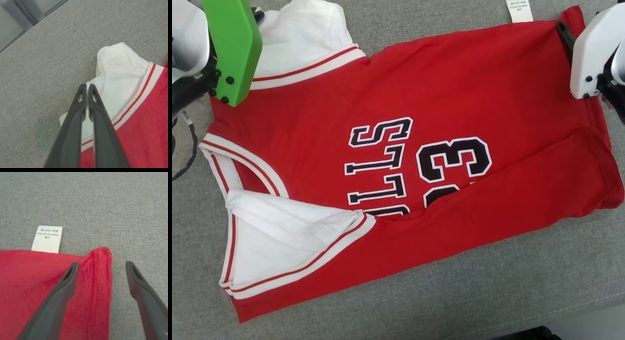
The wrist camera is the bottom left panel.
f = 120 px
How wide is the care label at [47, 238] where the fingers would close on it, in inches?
1.1
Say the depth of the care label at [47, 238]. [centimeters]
12.1
